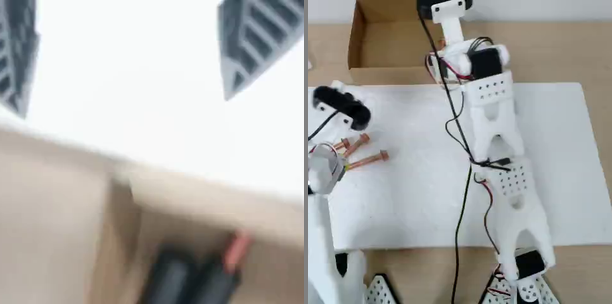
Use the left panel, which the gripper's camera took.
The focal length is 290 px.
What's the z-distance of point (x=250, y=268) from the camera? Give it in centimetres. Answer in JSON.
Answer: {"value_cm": 23.2}
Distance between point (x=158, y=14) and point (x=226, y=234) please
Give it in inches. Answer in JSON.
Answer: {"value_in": 8.4}
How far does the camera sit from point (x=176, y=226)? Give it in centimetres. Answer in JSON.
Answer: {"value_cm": 24.4}
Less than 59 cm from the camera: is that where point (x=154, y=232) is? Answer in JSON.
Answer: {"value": true}
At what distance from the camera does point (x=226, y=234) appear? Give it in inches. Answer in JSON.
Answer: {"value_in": 9.3}
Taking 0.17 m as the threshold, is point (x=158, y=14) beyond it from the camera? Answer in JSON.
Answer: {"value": true}
